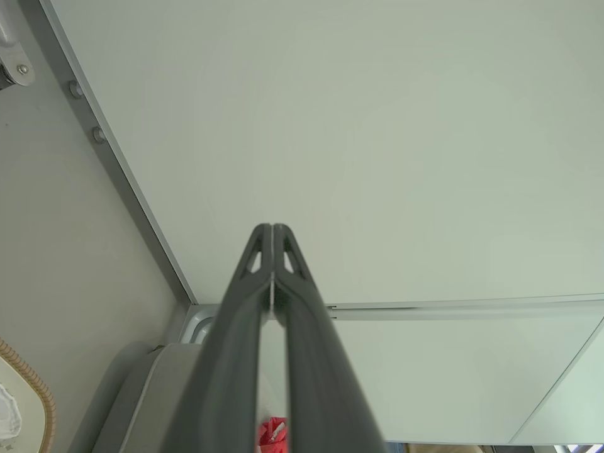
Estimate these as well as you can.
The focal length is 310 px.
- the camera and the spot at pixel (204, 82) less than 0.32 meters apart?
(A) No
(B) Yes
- (A) No
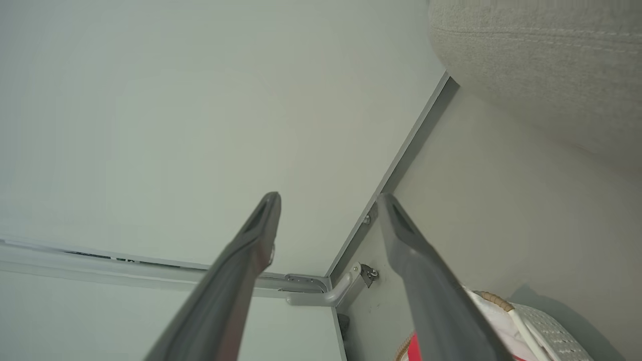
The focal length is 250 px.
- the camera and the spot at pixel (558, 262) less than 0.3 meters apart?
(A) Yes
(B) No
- (B) No
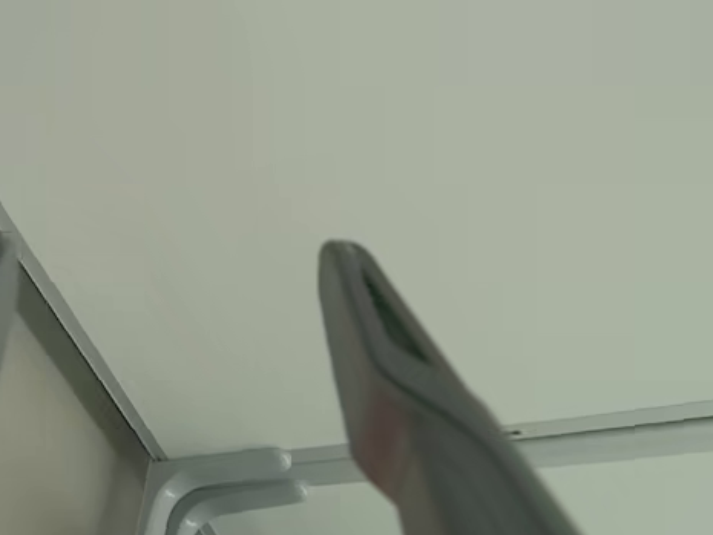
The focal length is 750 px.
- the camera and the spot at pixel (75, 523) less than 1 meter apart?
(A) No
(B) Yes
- (B) Yes
